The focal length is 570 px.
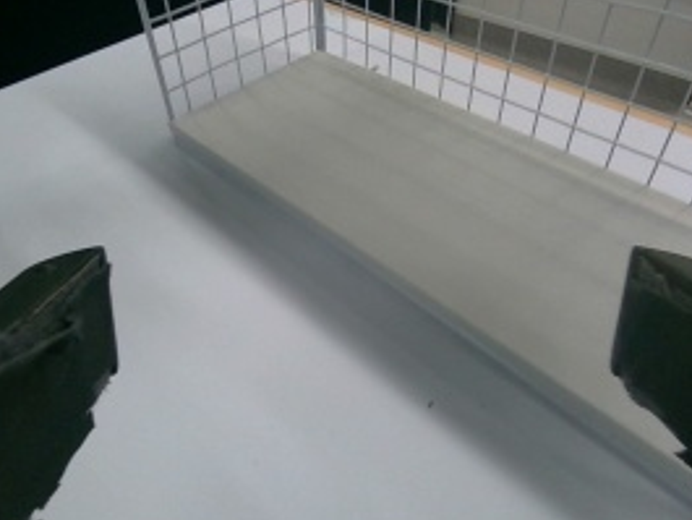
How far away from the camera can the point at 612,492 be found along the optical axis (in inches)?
9.22

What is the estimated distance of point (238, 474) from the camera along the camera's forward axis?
0.243 m

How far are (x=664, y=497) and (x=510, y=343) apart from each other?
8.2cm

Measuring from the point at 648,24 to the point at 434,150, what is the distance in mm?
1448

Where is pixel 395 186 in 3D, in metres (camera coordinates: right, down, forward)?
(0.030, -0.045, 0.348)

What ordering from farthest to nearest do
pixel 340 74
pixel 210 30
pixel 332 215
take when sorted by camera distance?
pixel 210 30 > pixel 340 74 > pixel 332 215

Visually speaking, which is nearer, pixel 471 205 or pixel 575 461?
pixel 575 461

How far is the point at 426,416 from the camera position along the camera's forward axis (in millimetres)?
259

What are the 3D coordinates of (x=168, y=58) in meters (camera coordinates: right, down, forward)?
(-0.164, -0.186, 0.509)

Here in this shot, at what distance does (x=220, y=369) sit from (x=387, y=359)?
0.270ft

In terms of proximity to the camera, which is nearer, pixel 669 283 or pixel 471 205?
pixel 669 283

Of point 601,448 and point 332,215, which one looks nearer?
point 601,448

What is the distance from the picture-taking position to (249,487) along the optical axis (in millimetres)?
240

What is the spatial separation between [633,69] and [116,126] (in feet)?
5.085

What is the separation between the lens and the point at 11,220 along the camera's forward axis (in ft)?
1.183

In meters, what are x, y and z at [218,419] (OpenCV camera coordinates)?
(-0.059, 0.073, 0.261)

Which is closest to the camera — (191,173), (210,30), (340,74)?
(191,173)

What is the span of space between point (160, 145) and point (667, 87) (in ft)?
5.130

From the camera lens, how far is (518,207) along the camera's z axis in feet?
1.086

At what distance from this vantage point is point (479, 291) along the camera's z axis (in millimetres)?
288

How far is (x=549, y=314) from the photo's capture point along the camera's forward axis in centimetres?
27.8

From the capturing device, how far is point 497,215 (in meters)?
0.327

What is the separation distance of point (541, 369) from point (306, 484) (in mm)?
113
